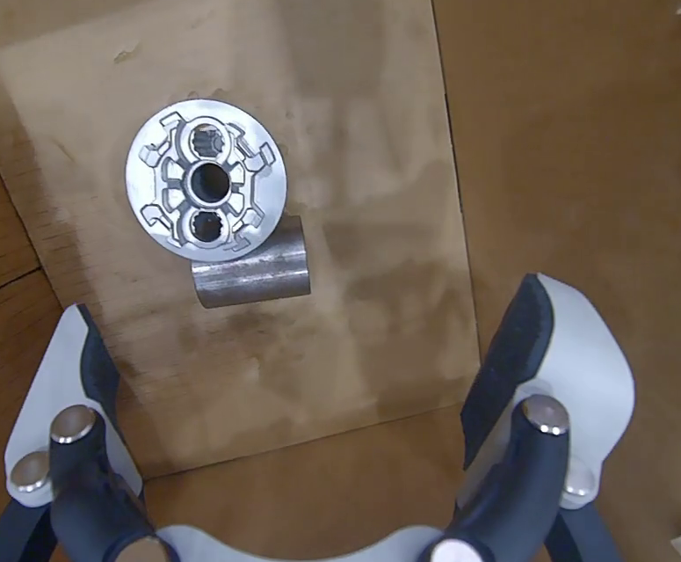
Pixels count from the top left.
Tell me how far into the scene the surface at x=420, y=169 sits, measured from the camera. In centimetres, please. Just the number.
20.6
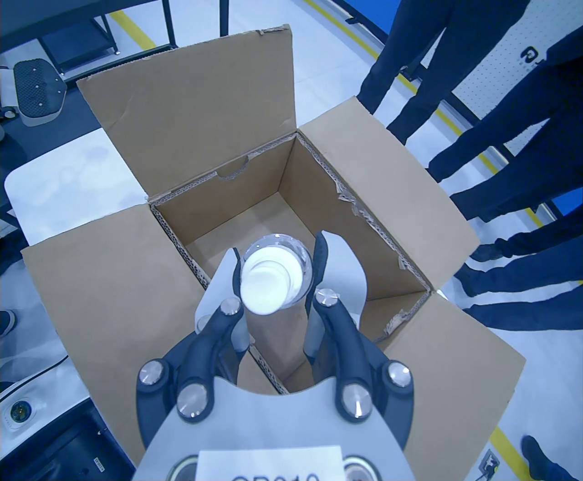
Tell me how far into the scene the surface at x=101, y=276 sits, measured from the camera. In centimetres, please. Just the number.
19.4
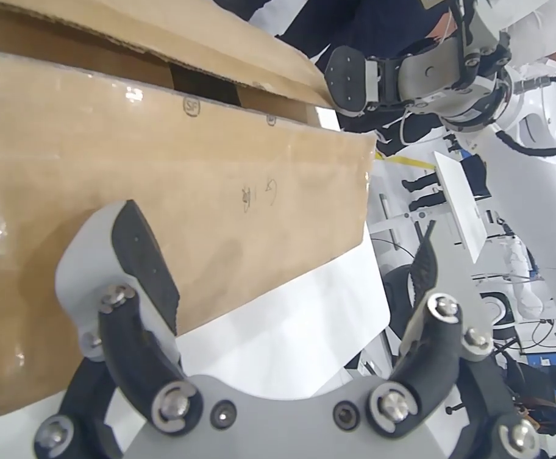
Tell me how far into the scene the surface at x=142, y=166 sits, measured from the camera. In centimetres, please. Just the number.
12.2
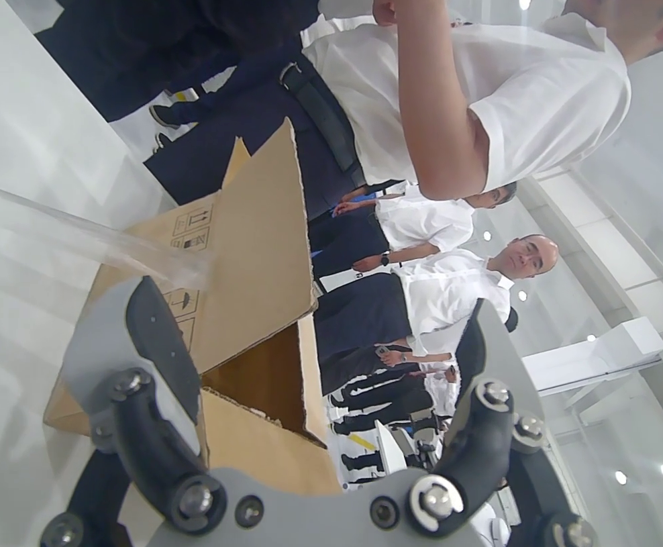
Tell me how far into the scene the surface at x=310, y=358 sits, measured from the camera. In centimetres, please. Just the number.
46.8
